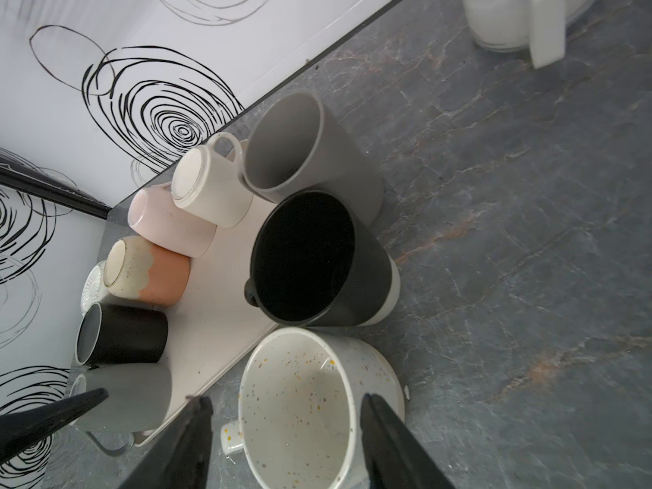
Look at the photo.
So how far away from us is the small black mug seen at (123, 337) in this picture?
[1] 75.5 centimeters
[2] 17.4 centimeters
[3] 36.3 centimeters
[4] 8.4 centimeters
3

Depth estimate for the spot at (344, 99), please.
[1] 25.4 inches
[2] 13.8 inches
2

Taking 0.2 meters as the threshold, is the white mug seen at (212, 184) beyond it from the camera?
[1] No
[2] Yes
2

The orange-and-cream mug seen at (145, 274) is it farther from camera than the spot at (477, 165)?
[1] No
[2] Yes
2

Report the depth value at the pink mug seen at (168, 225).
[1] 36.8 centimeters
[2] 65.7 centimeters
1

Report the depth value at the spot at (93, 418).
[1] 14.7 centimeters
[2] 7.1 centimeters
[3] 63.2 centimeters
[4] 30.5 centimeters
4

